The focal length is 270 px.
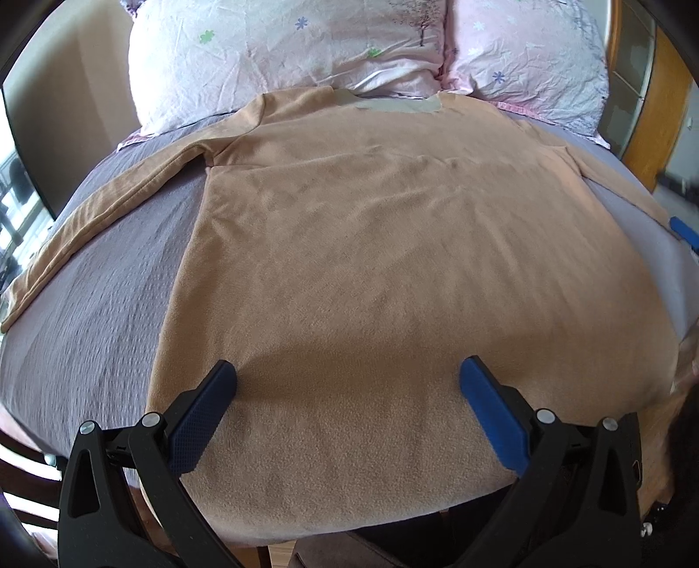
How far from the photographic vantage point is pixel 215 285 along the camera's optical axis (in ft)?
0.439

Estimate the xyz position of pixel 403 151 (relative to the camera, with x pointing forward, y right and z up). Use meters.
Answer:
(0.218, 0.049, 0.119)

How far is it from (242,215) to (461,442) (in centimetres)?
18.0

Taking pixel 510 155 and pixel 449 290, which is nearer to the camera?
pixel 449 290

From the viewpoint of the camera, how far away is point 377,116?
277mm

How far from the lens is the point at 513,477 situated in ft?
0.255

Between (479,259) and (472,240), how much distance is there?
0.052ft

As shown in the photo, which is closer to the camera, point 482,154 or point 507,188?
point 507,188

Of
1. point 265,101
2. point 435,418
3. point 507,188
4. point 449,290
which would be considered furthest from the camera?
point 265,101

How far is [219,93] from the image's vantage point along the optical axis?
0.279 meters

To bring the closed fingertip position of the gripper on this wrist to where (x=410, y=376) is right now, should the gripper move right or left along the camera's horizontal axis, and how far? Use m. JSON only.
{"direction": "right", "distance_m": 0.027}

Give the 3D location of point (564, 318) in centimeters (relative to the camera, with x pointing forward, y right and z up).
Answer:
(12.2, 12.9, -2.0)

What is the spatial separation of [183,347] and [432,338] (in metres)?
0.119

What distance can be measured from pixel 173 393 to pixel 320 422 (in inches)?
2.72

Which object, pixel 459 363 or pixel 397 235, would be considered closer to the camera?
pixel 459 363

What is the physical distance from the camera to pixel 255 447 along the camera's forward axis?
91 mm

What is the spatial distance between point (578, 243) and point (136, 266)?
0.338m

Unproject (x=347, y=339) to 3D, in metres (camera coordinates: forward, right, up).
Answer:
(0.119, 0.000, -0.024)

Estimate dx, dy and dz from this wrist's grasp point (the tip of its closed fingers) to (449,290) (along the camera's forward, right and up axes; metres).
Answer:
(0.003, 0.053, 0.032)

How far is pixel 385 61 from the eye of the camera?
0.963ft

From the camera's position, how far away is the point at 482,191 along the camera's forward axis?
18.8 cm

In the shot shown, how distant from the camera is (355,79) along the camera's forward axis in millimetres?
314

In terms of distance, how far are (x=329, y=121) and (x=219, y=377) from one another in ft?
0.907

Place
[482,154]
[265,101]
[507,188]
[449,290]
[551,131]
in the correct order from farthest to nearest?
[551,131] > [265,101] > [482,154] > [507,188] > [449,290]

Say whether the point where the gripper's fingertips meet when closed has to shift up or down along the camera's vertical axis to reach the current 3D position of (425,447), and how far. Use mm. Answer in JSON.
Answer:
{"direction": "down", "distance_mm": 30}

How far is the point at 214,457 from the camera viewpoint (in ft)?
0.283

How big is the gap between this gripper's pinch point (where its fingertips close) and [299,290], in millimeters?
41
